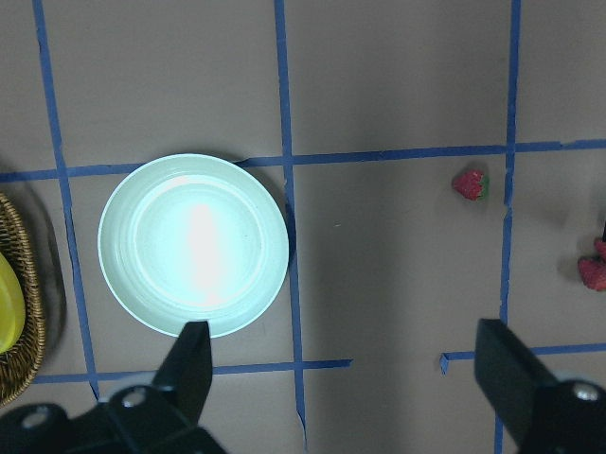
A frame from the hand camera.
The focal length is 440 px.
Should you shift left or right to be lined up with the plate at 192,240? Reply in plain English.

Relative to my fingers, the plate at 192,240 is on my left.

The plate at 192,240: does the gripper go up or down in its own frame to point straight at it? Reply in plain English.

To aim directly at the plate at 192,240, the end effector must shift, in its own frame, down.

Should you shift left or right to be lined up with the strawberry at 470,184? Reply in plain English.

Relative to my fingers, the strawberry at 470,184 is on my right.

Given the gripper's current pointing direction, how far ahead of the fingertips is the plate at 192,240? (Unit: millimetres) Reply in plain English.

In the gripper's forward direction, the gap from the tips to the plate at 192,240 measures 313 millimetres.

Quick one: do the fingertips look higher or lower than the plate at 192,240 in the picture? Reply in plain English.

In the picture, the fingertips appear lower than the plate at 192,240.

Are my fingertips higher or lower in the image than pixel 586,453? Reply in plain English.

The fingertips are higher in the image.

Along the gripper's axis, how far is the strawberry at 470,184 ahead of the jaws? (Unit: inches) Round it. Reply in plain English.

The fingertips would come level with the strawberry at 470,184 after a forward move of 12 inches.

